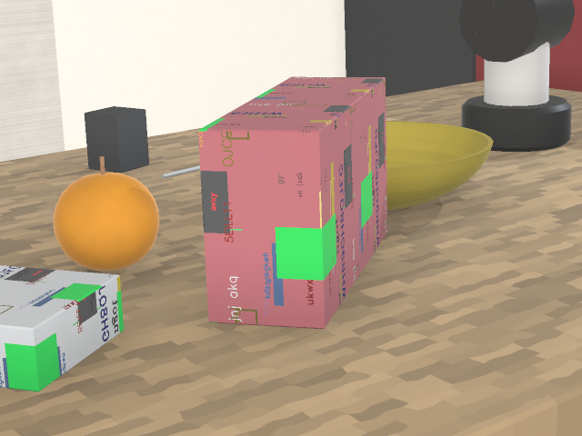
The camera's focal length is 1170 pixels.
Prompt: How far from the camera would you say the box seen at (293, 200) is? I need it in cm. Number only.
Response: 54.8

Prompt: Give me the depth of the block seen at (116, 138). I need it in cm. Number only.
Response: 91.1

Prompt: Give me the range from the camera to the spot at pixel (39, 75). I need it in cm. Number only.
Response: 198.9

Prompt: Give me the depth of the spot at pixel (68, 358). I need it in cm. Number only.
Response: 52.0

